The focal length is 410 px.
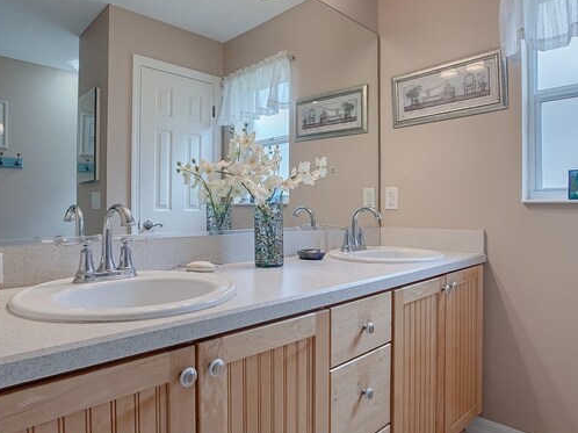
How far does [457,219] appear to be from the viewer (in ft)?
6.21

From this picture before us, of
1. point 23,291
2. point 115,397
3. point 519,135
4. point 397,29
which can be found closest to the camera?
point 115,397

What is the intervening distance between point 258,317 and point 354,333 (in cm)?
36

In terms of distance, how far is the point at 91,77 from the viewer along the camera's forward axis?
4.04ft

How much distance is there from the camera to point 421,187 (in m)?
2.02

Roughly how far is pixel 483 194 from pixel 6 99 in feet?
5.79

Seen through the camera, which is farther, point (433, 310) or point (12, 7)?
point (433, 310)

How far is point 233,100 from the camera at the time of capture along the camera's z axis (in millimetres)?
1563

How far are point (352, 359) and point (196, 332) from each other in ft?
1.72

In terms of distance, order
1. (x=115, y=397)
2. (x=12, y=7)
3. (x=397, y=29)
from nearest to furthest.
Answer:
(x=115, y=397) < (x=12, y=7) < (x=397, y=29)

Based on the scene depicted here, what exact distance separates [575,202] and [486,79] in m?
0.64

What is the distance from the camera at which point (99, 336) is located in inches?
25.7

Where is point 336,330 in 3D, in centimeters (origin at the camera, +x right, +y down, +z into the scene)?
(12, 30, 106)

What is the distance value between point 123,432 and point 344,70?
1.87m

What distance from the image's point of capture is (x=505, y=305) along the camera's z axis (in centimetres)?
176

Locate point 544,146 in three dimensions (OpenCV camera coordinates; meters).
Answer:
(1.10, -0.30, 1.72)

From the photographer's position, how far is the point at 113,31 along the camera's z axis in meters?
1.29

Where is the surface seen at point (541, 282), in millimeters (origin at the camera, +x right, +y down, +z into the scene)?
(1051, 275, 1656)

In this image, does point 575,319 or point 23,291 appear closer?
point 23,291

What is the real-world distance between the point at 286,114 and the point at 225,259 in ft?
2.38

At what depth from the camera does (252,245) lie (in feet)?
5.29

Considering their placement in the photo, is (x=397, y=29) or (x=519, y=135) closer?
(x=519, y=135)

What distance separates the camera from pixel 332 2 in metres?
2.00
